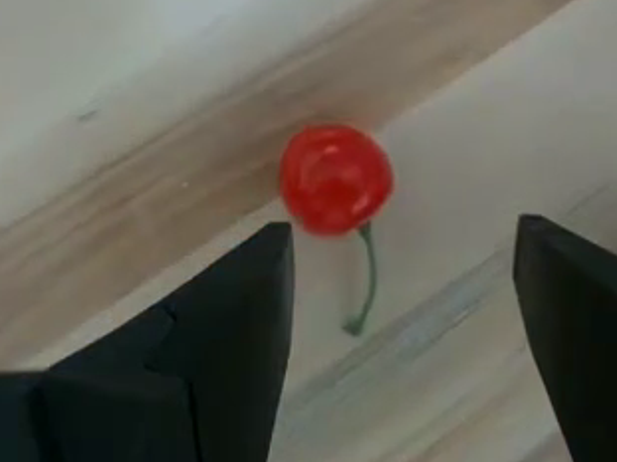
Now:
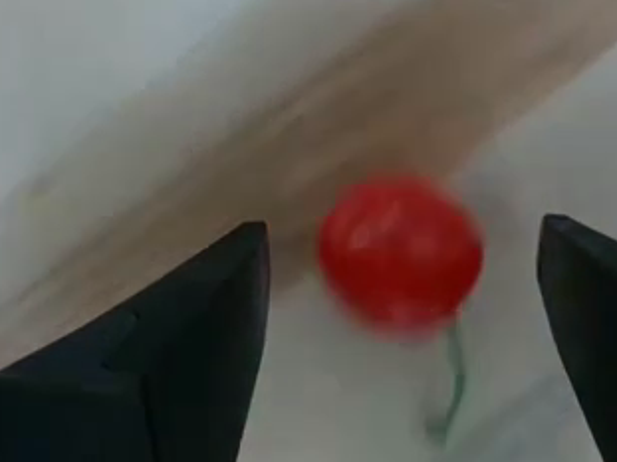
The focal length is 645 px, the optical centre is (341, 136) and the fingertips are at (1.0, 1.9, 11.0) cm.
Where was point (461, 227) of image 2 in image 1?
[380, 165]
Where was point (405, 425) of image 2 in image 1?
[330, 320]
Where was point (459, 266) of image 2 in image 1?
[377, 192]
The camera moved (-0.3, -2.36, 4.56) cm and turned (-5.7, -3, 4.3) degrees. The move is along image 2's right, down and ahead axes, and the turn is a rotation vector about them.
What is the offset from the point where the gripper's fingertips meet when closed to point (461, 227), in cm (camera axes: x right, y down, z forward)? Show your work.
Match in image 1: (380, 165)
Lens distortion: small
Without the rotation = (380, 165) rotated by (5.7, 3, -4.3) degrees = (414, 97)
Parallax in y = 97 - 227 = -130 px
Pixels from centre = 97 - 136 = -39 px
Depth = (focal length * move down - pixels from centre * move ahead) / parallax = (645 * (-2.36) - (-39) * 4.56) / (-130) = (-1522.2 - (-177.84)) / (-130) = -1344.36 / (-130) = 10.3 cm
Right of the camera = (x - centre x) * depth / focal length = (461 - 341) * 10.3 / 645 = 1.9 cm
Down from the camera = (y - centre y) * depth / focal length = (227 - 136) * 10.3 / 645 = 1.5 cm
From the fingertips = (right, down, depth) - fingertips = (1.9, 1.5, 10.3) - (1.0, 1.9, 11.0) = (0.9, -0.4, -0.7) cm
Between the fingers? yes
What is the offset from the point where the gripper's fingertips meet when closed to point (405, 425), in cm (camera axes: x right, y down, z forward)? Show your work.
Match in image 1: (330, 320)
Lens distortion: small
Without the rotation = (330, 320) rotated by (5.7, 3, -4.3) degrees = (375, 252)
Parallax in y = 252 - 425 = -173 px
Pixels from centre = 252 - 136 = 116 px
Depth = (focal length * move down - pixels from centre * move ahead) / parallax = (645 * (-2.36) - 116 * 4.56) / (-173) = (-1522.2 - 528.96) / (-173) = -2051.16 / (-173) = 11.9 cm
Right of the camera = (x - centre x) * depth / focal length = (405 - 341) * 11.9 / 645 = 1.2 cm
Down from the camera = (y - centre y) * depth / focal length = (425 - 136) * 11.9 / 645 = 5.3 cm
From the fingertips = (right, down, depth) - fingertips = (1.2, 5.3, 11.9) - (1.0, 1.9, 11.0) = (0.2, 3.4, 0.9) cm
Between the fingers? no
